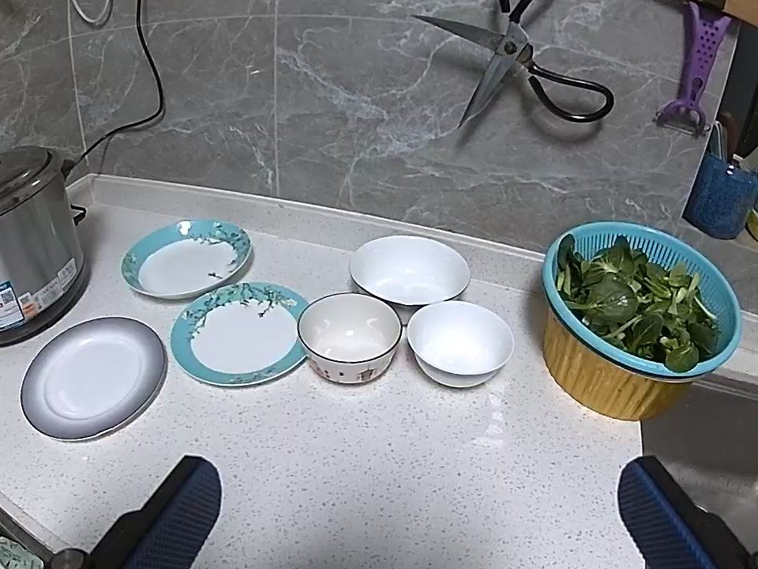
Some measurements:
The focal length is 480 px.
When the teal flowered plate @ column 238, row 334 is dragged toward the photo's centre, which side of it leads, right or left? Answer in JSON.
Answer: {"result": "right"}
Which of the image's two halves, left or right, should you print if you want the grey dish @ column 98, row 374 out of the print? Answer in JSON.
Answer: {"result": "right"}
